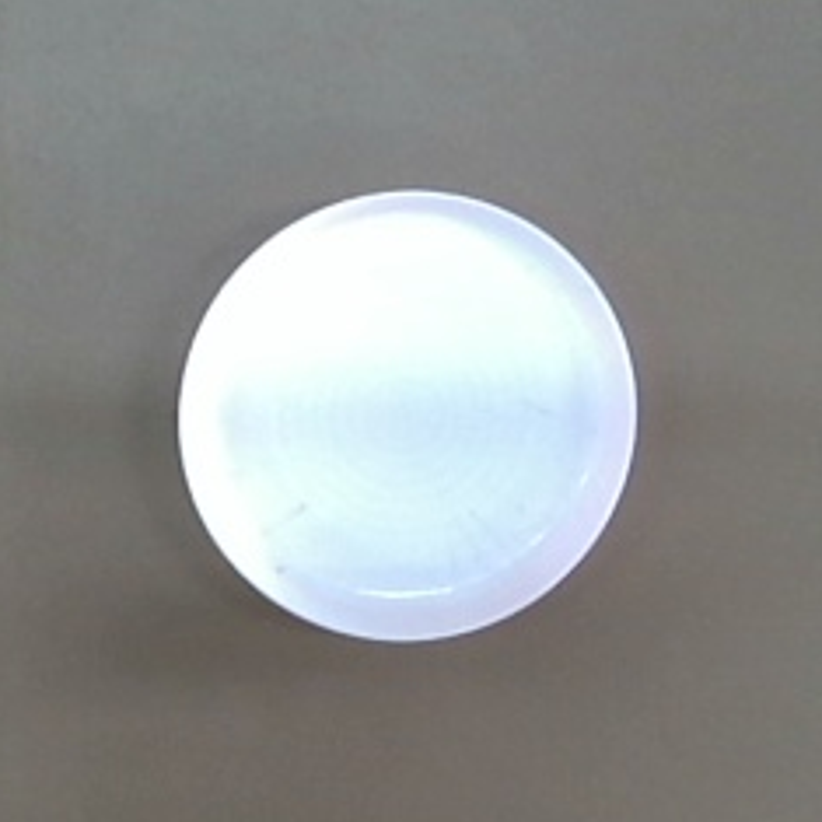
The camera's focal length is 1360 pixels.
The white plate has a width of 186 millimeters.
